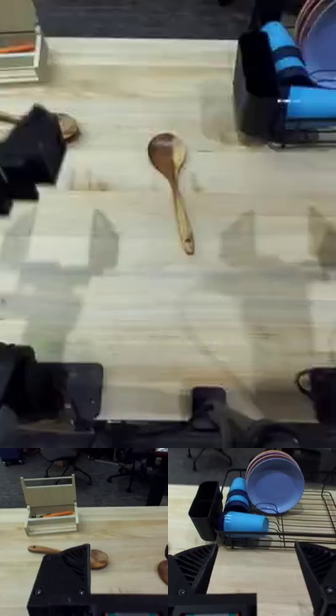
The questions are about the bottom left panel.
The surface at [98, 461] and the surface at [39, 511] differ in depth, and the closer of them is the surface at [39, 511].
The tan wooden box at [50, 507] sits 0.67m from the camera.
As the crow flies, the tan wooden box at [50, 507] to the surface at [49, 493] is 0.05m.
From where the picture was taken, the surface at [19, 474] is about 2.64m away.
